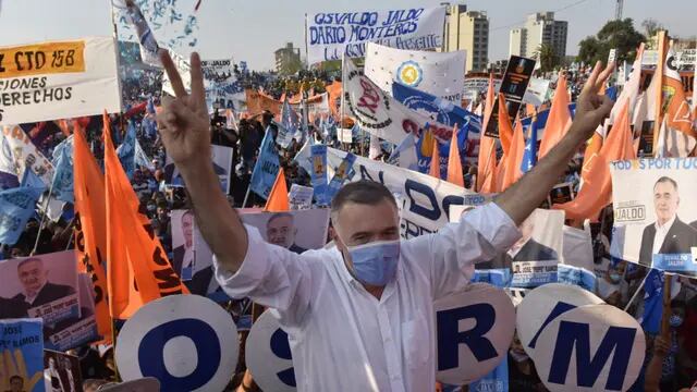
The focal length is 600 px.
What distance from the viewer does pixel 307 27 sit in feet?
35.8

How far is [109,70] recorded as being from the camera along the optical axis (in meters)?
5.47

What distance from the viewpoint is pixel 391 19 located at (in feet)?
38.7

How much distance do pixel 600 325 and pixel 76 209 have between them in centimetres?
355

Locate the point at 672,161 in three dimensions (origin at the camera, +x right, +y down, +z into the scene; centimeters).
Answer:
(194, -21, 357)

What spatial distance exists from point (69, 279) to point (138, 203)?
0.61 m

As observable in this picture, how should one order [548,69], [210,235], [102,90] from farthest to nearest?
[548,69], [102,90], [210,235]

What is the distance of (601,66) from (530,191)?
0.72m

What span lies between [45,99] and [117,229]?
7.64 ft

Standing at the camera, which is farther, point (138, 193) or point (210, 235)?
point (138, 193)

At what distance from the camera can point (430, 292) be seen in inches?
75.7

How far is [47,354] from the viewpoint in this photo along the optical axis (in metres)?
2.67

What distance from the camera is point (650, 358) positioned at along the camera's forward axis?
11.7 feet

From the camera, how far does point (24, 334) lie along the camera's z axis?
2494mm

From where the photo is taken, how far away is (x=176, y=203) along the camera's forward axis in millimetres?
7508

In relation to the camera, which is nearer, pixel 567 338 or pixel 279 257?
pixel 279 257

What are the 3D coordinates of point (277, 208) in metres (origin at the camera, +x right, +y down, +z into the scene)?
(-0.59, 0.10, 4.92)

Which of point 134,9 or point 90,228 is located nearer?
point 90,228

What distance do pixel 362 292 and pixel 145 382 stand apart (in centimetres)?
80

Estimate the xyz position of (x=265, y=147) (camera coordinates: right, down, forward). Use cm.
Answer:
(-95, -55, 680)

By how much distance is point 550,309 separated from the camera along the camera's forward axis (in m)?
2.96

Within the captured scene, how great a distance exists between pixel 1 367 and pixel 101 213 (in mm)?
2009

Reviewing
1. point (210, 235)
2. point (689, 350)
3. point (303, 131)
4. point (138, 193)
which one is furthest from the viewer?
point (303, 131)
